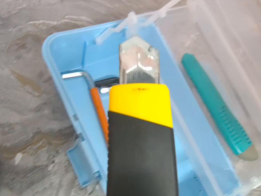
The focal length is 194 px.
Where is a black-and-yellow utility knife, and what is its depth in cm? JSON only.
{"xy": [140, 150], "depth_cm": 8.8}
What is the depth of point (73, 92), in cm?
27.7
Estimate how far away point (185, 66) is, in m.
0.269
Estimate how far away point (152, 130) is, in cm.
8.9
